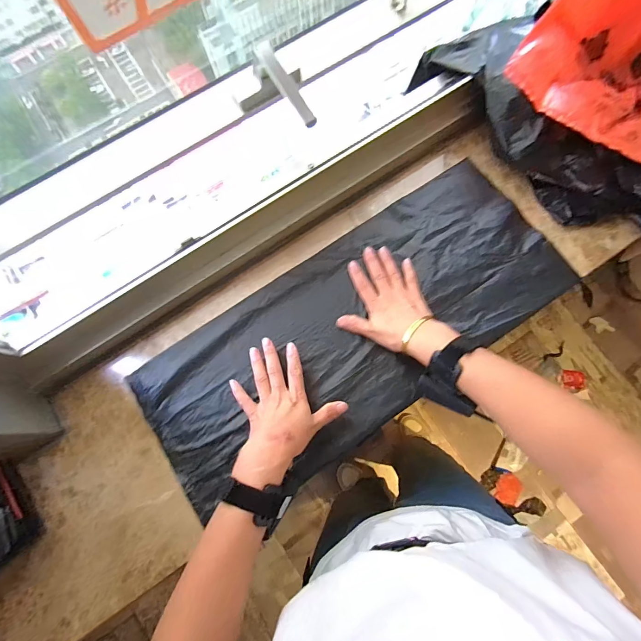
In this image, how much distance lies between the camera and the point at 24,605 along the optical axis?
39.5cm

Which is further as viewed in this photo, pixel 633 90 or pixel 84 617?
pixel 633 90

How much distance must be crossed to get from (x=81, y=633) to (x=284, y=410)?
344 mm

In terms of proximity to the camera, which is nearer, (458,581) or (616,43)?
(458,581)

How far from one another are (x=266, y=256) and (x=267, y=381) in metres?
0.189

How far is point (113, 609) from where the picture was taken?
0.389 m

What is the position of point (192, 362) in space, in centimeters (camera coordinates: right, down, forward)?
(-16.7, 5.7, 46.8)

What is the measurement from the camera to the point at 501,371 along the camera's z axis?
32.1cm

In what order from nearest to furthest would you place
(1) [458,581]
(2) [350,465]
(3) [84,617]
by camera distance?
1. (1) [458,581]
2. (3) [84,617]
3. (2) [350,465]

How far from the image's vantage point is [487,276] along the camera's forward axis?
1.549ft

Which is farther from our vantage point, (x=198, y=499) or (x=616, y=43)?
(x=616, y=43)

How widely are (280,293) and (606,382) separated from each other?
1350 mm

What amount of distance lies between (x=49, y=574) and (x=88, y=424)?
6.78 inches

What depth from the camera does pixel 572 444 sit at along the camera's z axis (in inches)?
10.34

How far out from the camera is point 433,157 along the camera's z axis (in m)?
0.549

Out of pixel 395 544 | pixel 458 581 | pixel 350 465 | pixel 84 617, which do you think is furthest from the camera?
pixel 350 465

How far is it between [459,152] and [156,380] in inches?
21.15

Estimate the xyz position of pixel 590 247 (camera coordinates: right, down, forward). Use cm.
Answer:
(37.3, -9.9, 48.0)

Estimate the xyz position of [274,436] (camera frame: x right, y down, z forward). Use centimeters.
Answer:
(-4.5, 11.7, 34.6)

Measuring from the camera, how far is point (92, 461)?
0.438 metres

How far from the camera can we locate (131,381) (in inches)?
18.35

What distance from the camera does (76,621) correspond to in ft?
1.275

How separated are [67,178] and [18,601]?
1.703ft
